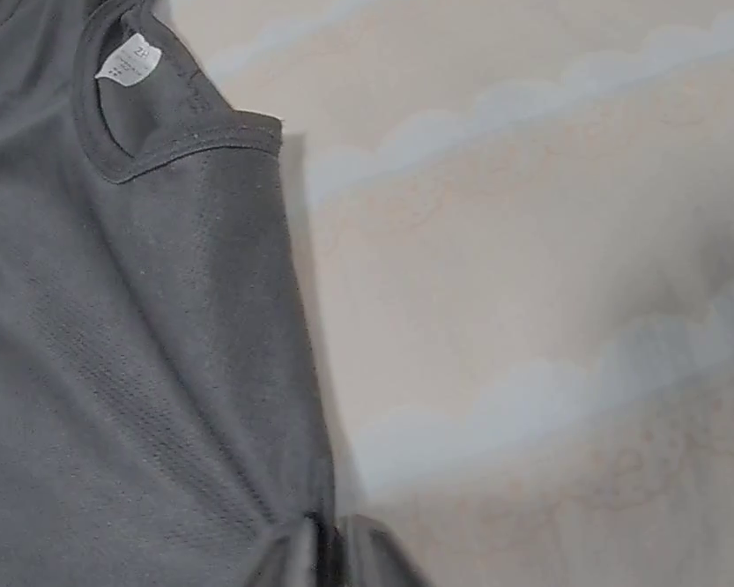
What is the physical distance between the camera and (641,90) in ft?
0.344

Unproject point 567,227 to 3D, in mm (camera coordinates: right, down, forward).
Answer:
(45, -15, 99)

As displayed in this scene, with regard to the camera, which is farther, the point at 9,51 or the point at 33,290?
the point at 9,51

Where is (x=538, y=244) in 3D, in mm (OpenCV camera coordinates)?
(39, -11, 99)

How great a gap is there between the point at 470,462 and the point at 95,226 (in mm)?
136

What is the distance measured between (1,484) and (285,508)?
105mm

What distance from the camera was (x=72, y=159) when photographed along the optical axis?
0.156 metres

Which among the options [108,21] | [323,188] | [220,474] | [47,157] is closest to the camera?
[220,474]

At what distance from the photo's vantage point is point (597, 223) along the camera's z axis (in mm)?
97

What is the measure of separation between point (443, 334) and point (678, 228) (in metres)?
0.058

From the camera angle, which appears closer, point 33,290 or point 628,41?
point 628,41

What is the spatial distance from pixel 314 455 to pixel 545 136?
0.308 feet

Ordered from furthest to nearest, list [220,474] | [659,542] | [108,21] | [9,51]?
[9,51] → [108,21] → [220,474] → [659,542]

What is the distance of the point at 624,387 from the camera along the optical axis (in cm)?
8.4

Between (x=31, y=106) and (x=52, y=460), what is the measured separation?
7.26 inches

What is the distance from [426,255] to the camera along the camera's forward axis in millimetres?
106

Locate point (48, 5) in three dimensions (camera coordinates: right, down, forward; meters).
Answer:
(-0.184, -0.172, 0.201)

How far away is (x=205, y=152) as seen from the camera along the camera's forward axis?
118 millimetres

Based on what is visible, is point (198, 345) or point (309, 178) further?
point (309, 178)

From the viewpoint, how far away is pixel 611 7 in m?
0.116

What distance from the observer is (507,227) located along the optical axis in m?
0.103

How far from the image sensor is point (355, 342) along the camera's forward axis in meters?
0.104
